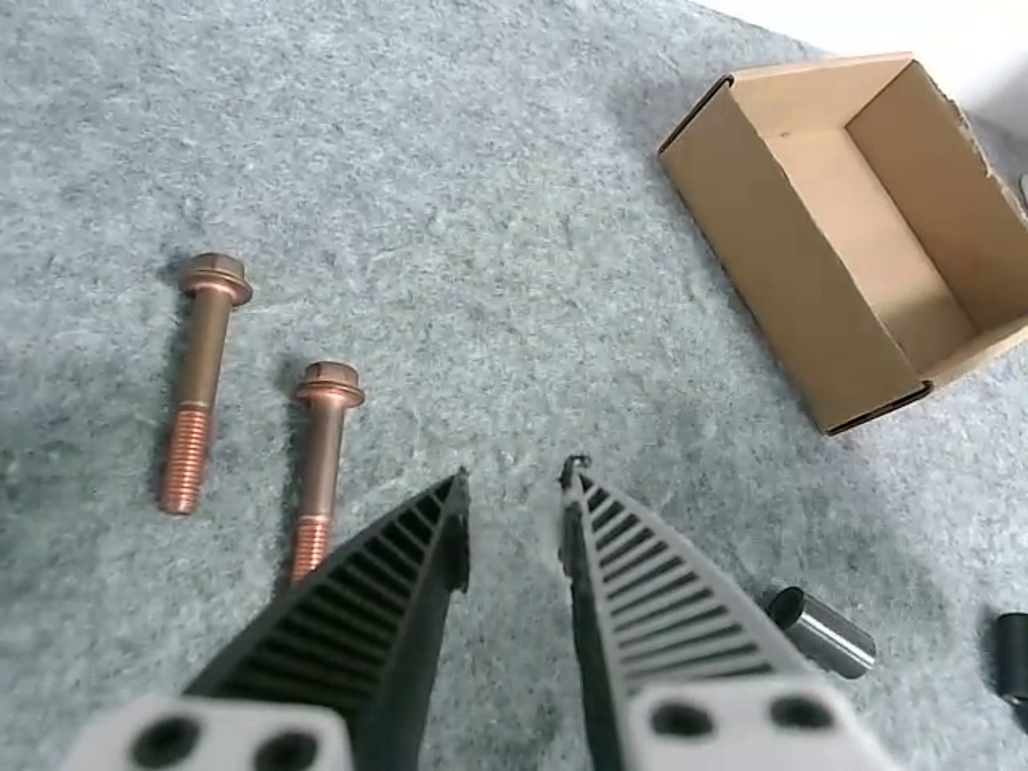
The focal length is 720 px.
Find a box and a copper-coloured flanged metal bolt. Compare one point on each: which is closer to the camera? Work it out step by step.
Box: at (840, 188), depth ≈ 39.2 cm
Copper-coloured flanged metal bolt: at (216, 280), depth ≈ 21.3 cm
Comparison: 21.3 < 39.2
Closer: copper-coloured flanged metal bolt
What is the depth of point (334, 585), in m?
0.100
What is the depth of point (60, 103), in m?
0.228
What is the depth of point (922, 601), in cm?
29.9
